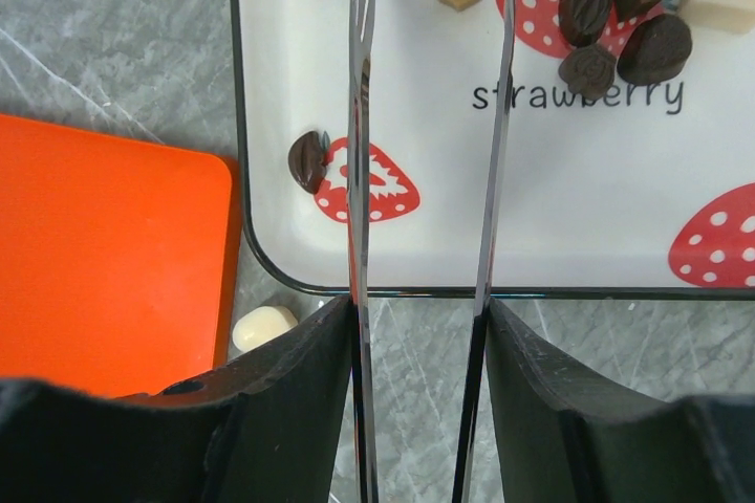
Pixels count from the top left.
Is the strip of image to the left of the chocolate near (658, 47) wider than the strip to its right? yes
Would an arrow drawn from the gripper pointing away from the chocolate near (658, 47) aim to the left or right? left
